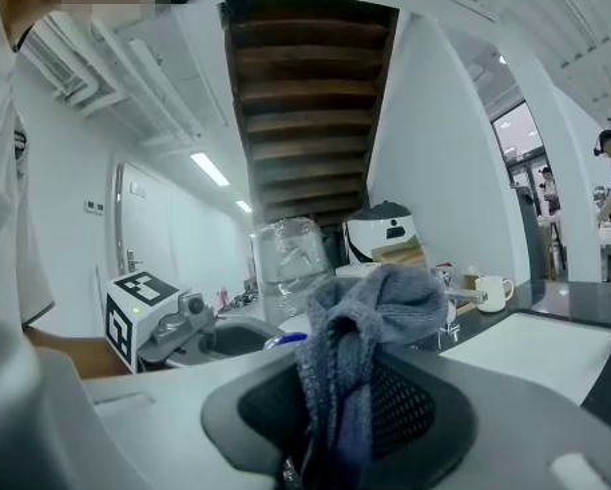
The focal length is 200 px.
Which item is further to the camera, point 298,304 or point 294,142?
point 294,142

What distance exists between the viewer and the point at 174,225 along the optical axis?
8.633ft

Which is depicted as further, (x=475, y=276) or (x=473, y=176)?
(x=475, y=276)

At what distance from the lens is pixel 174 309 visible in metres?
0.186

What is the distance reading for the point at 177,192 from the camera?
277.1 cm

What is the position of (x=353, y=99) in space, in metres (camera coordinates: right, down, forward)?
(0.378, -1.292, 1.509)

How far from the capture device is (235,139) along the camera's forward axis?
2.428 metres

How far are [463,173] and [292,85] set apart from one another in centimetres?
145.4

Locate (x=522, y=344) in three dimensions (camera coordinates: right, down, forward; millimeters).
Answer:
(440, 221, 247)

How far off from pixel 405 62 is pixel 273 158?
4.725ft

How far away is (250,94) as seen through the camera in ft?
4.502

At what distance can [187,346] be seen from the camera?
6.65 inches

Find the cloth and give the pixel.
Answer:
(360, 313)

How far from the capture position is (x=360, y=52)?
1.185 metres

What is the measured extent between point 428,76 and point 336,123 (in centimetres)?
87.3

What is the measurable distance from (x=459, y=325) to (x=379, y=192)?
1820mm

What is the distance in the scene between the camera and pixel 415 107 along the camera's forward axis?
1172mm

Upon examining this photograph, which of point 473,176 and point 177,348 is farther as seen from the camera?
point 473,176
